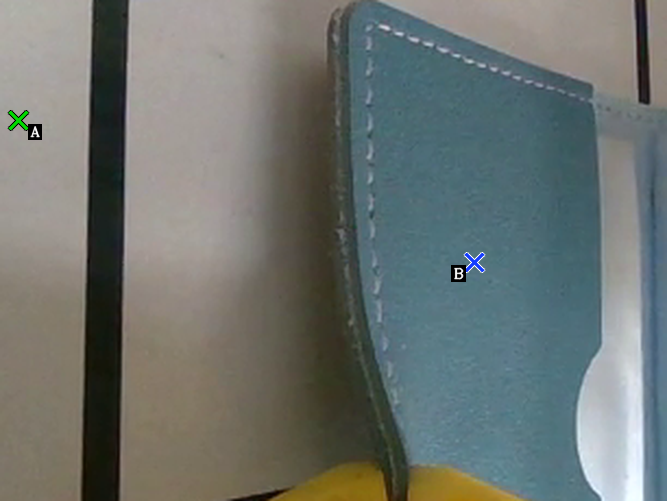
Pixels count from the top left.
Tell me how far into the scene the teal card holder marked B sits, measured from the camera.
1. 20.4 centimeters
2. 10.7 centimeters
2

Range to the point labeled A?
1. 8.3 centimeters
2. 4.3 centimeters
1

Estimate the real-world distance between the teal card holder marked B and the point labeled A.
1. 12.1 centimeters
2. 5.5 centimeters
2

